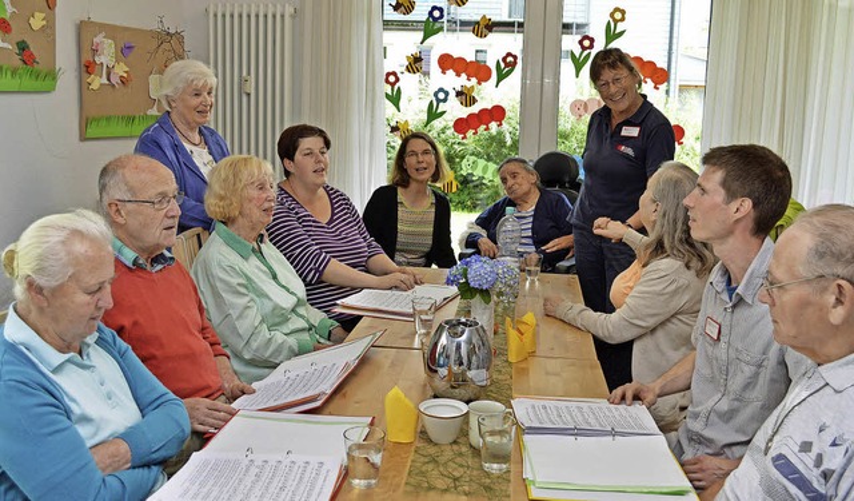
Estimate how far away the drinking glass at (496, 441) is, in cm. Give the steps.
Edges: (495, 413), (500, 474)
Actual size ≈ 11.4 cm
Apparent size = √((500 - 495)² + (474 - 413)²) = 61 px
Focal length ≈ 790 px
Depth = focal length · actual size / apparent size = 790 · 11.4 / 61 = 147.6 cm
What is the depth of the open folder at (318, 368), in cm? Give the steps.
Edges: (233, 404), (384, 331)
Actual size ≈ 42.1 cm
Apparent size = √((384 - 233)² + (404 - 331)²) = 168 px
Depth = focal length · actual size / apparent size = 790 · 42.1 / 168 = 198.0 cm
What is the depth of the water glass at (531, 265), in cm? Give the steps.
Edges: (531, 252), (531, 278)
Actual size ≈ 10.7 cm
Apparent size = 278 - 252 = 26 px
Depth = focal length · actual size / apparent size = 790 · 10.7 / 26 = 325.1 cm
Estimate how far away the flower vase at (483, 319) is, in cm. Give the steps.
Edges: (492, 298), (492, 342)
Actual size ≈ 13.0 cm
Apparent size = 342 - 298 = 44 px
Depth = focal length · actual size / apparent size = 790 · 13.0 / 44 = 233.4 cm
